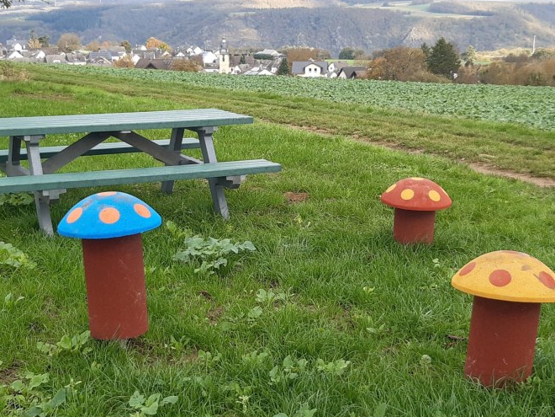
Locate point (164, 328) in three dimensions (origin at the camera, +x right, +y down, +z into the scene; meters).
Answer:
(-0.58, 0.62, 2.93)

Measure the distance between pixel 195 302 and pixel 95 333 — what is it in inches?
25.6

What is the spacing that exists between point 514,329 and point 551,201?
13.5 feet

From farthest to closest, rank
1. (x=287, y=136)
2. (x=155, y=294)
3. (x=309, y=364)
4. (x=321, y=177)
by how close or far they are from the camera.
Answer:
1. (x=287, y=136)
2. (x=321, y=177)
3. (x=155, y=294)
4. (x=309, y=364)

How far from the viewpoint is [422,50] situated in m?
58.8

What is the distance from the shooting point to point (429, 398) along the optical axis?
2314 mm

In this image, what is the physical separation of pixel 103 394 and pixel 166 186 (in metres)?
3.64

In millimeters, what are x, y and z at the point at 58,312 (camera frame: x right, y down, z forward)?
(-1210, 576, 3141)

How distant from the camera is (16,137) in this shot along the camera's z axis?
16.3ft

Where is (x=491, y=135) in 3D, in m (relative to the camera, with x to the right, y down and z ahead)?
(3.99, -1.37, 10.80)

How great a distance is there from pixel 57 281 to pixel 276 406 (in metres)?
1.77

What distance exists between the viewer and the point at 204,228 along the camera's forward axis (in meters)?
4.57

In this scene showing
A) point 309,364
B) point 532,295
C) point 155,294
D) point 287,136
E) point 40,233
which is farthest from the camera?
point 287,136

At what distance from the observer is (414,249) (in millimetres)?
4126

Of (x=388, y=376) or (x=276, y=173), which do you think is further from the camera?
(x=276, y=173)

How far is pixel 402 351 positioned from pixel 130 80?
82.8 ft

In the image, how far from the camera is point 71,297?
3.27 metres

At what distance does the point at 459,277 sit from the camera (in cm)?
242

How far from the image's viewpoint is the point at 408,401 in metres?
2.31

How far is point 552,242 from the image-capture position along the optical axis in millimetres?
4535

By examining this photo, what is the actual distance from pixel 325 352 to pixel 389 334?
0.46m

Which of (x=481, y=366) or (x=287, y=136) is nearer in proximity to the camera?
(x=481, y=366)

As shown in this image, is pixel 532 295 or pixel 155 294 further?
pixel 155 294
